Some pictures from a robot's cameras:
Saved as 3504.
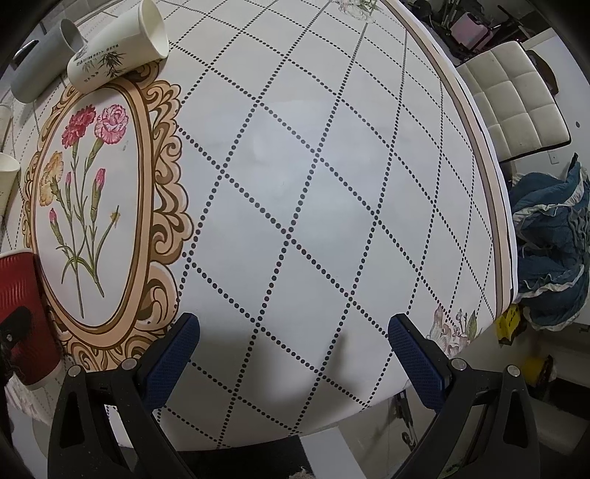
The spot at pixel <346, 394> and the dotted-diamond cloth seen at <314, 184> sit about 16.9 centimetres from each other.
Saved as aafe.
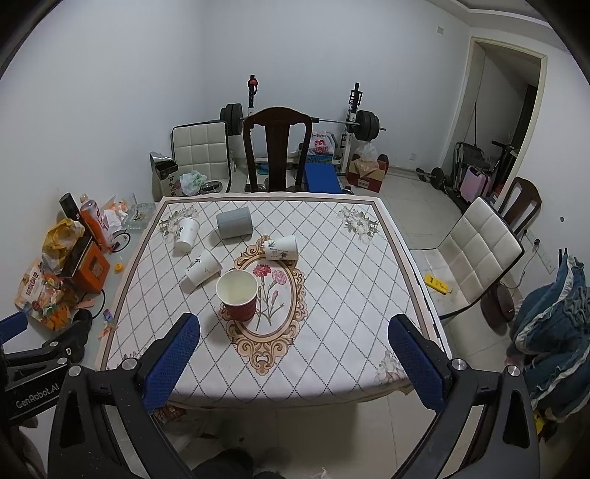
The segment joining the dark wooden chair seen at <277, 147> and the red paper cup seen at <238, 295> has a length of 112.3 centimetres.
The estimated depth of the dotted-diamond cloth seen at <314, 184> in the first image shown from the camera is 15.2 centimetres.
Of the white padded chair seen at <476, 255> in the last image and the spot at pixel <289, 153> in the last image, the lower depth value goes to the white padded chair seen at <476, 255> in the last image.
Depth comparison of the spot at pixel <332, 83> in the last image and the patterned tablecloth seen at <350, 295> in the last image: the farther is the spot at pixel <332, 83> in the last image.
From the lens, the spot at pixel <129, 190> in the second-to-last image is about 12.8 centimetres away.
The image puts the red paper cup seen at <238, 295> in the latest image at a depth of 44.2 centimetres.
